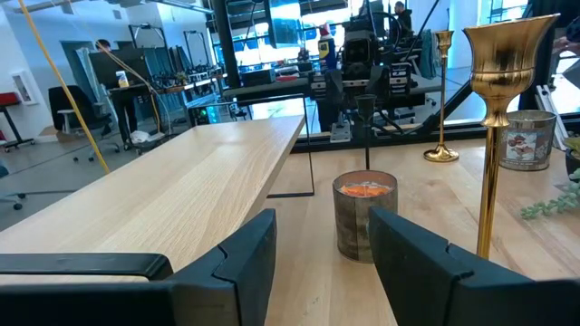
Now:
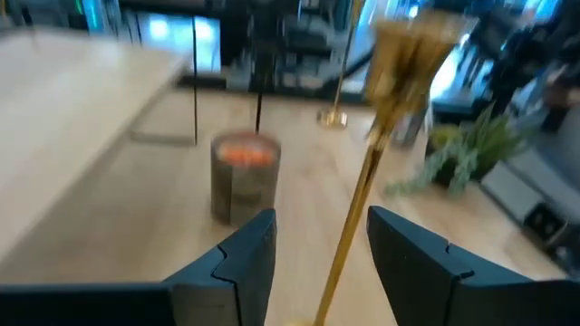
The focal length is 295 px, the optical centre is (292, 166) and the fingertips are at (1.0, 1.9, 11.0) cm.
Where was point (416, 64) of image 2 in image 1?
[512, 46]
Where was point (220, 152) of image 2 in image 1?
[341, 188]
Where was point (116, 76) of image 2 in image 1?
[255, 143]
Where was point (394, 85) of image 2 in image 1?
[498, 68]
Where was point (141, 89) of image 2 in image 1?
[276, 146]
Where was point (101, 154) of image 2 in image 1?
[256, 200]
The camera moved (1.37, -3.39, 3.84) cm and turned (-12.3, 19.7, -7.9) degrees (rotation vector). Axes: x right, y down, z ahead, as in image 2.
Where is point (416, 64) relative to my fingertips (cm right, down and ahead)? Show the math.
Match in image 1: (512, 46)
Lens distortion: small
With the camera's turn undone = (512, 46) rotated by (12.3, -19.7, 7.9) degrees = (411, 18)
Parallax in y = 18 - 64 = -46 px
Pixels from centre = 18 - 166 = -148 px
Depth = (focal length × move down - pixels from centre × move ahead) / parallax = (295 × (-3.39) - (-148) × 3.84) / (-46) = (-1000.05 - (-568.32)) / (-46) = -431.73 / (-46) = 9.4 cm
Right of the camera = (x - centre x) × depth / focal length = (416 - 292) × 9.4 / 295 = 4.0 cm
Down from the camera = (y - centre y) × depth / focal length = (64 - 166) × 9.4 / 295 = -3.3 cm
Offset = (right, down, depth) - fingertips = (4.0, -3.3, 9.4) - (1.0, 1.9, 11.0) = (3.0, -5.2, -1.6) cm
Between the fingers? no
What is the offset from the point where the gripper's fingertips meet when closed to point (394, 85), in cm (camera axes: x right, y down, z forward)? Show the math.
Match in image 1: (498, 68)
Lens distortion: small
With the camera's turn undone = (498, 68) rotated by (12.3, -19.7, 7.9) degrees = (396, 36)
Parallax in y = 36 - 85 = -49 px
Pixels from centre = 36 - 166 = -130 px
Depth = (focal length × move down - pixels from centre × move ahead) / parallax = (295 × (-3.39) - (-130) × 3.84) / (-49) = (-1000.05 - (-499.2)) / (-49) = -500.85 / (-49) = 10.2 cm
Right of the camera = (x - centre x) × depth / focal length = (394 - 292) × 10.2 / 295 = 3.5 cm
Down from the camera = (y - centre y) × depth / focal length = (85 - 166) × 10.2 / 295 = -2.8 cm
Offset = (right, down, depth) - fingertips = (3.5, -2.8, 10.2) - (1.0, 1.9, 11.0) = (2.5, -4.7, -0.8) cm
Between the fingers? no
